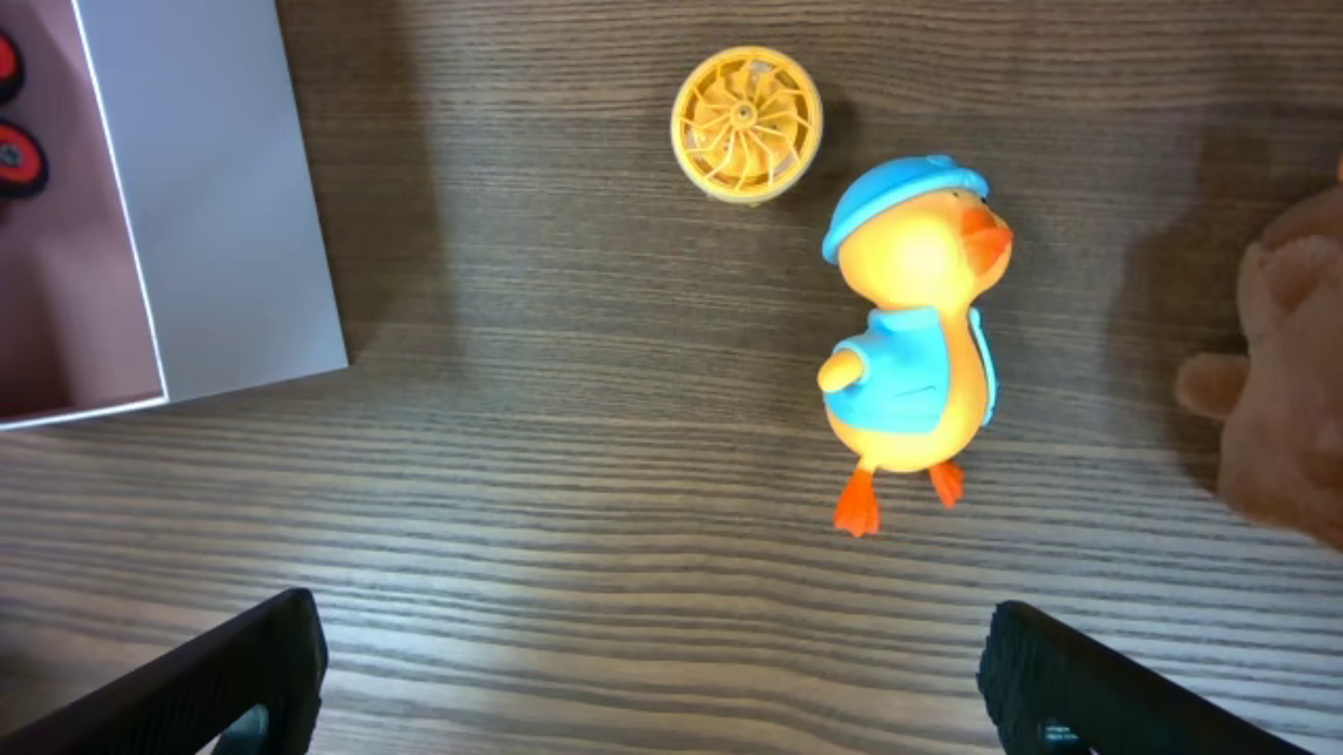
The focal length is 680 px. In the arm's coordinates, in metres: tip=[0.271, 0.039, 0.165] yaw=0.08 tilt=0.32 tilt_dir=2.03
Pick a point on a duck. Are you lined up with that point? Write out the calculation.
Duck: at (915, 244)
Spot straight below the gripper: (722, 404)
Gap right in the image ≈ 0.060 m
Gap up in the image ≈ 0.059 m
Image right, in the arm's axes = (cos(yaw), sin(yaw)) = (cos(0.08), sin(0.08)) = (0.997, 0.080)
Image up, in the arm's axes = (-sin(yaw), cos(yaw)) = (-0.080, 0.997)
Move = gap right × image right + gap up × image up = 0.060 × (0.997, 0.080) + 0.059 × (-0.080, 0.997) = (0.055, 0.064) m
New position = tip + move = (0.271, 0.039) + (0.055, 0.064) = (0.326, 0.103) m
Distance to move = √(0.055² + 0.064²) = 0.084 m
Lined up (within 0.02 m)? 0.084 ≥ 0.02, so no
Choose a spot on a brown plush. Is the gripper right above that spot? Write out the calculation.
Brown plush: at (1270, 391)
Spot straight below the gripper: (722, 404)
Gap right in the image ≈ 0.171 m
Gap up in the image ≈ 0.016 m
Image right, in the arm's axes = (cos(yaw), sin(yaw)) = (cos(0.08), sin(0.08)) = (0.997, 0.080)
Image up, in the arm's axes = (-sin(yaw), cos(yaw)) = (-0.080, 0.997)
Move = gap right × image right + gap up × image up = 0.171 × (0.997, 0.080) + 0.016 × (-0.080, 0.997) = (0.169, 0.030) m
New position = tip + move = (0.271, 0.039) + (0.169, 0.030) = (0.440, 0.069) m
Distance to move = √(0.169² + 0.030²) = 0.172 m
Lined up (within 0.02 m)? 0.172 ≥ 0.02, so no
